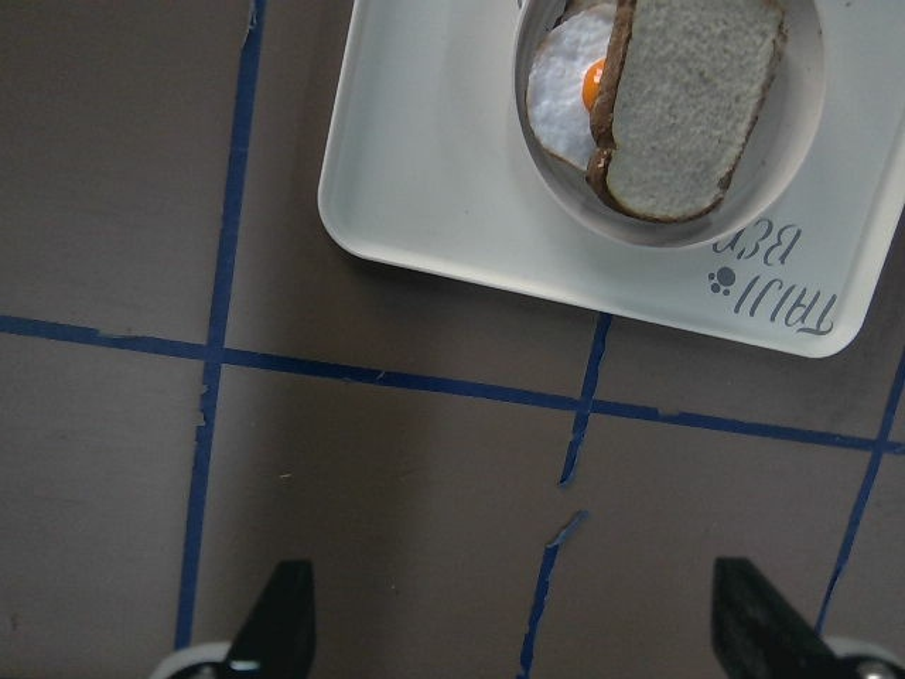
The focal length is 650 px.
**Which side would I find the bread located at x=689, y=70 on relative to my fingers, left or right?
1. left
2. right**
2.

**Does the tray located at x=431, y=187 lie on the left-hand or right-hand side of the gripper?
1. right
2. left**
2.

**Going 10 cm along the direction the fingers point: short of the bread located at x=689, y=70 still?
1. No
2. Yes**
2.

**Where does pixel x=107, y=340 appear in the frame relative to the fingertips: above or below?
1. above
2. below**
1.

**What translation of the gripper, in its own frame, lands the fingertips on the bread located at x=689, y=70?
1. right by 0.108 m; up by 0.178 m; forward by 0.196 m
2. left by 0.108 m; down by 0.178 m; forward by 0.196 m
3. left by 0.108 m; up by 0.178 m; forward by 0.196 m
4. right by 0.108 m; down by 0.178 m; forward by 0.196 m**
1.

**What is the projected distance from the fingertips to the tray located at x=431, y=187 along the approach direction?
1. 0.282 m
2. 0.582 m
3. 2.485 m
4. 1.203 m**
1.

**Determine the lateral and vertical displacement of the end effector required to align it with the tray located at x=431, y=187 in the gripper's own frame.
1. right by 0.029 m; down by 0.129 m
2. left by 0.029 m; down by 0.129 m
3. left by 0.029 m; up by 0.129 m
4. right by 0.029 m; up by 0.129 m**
3.

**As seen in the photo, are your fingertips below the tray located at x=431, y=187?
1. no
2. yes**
2.

